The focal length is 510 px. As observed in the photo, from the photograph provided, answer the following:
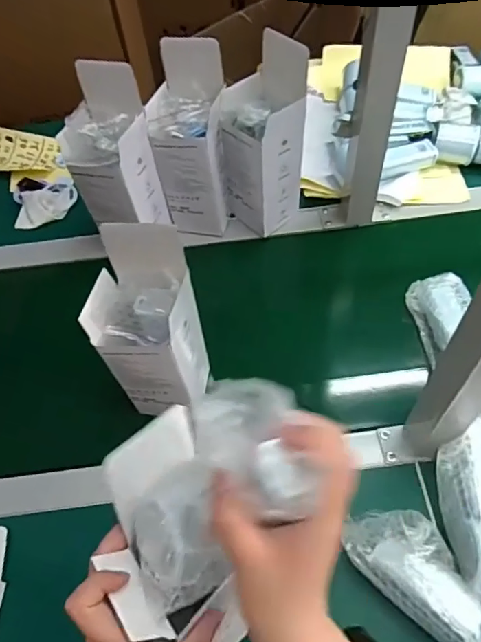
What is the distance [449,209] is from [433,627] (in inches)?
21.05

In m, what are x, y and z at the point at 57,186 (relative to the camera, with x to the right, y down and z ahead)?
(-0.283, -0.208, 0.794)

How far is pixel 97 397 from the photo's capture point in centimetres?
107.2

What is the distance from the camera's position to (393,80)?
55.6 centimetres

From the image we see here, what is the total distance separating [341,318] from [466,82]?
43.7cm

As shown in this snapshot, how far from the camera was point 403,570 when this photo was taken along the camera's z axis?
444mm

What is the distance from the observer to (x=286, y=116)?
597mm

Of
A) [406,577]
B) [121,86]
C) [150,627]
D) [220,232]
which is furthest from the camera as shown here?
[220,232]

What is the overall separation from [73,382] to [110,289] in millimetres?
616

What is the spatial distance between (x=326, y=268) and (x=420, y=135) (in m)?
0.241

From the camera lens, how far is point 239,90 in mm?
615

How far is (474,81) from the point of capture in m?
0.826

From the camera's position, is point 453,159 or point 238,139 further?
point 453,159

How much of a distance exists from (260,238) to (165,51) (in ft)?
0.867

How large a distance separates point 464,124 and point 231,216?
0.377m

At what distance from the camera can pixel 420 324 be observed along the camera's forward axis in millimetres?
639

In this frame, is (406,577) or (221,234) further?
(221,234)

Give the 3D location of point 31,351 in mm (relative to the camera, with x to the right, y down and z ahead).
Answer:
(-396, 58, 977)

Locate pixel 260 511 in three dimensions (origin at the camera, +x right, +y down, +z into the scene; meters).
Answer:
(0.010, 0.094, 0.254)

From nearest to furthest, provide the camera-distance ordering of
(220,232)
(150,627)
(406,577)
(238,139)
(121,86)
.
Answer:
(150,627) < (406,577) < (121,86) < (238,139) < (220,232)

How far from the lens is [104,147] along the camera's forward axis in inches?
23.43

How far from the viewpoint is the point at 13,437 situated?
94.9 centimetres
